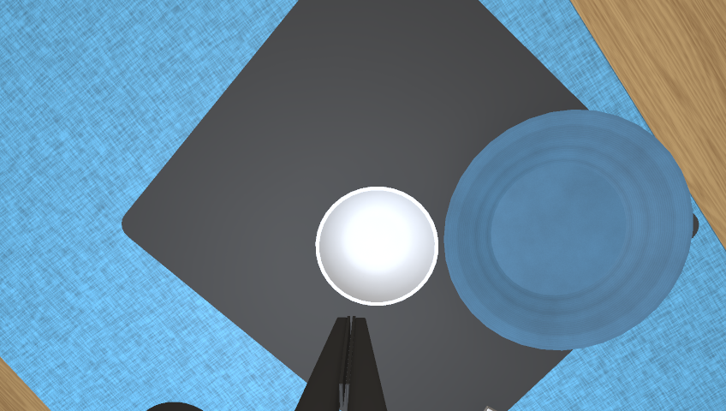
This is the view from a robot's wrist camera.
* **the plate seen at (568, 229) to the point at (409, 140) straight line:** 6.1 inches.
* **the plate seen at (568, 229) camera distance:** 13.5 inches.
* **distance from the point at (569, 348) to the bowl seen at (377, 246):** 7.3 inches.
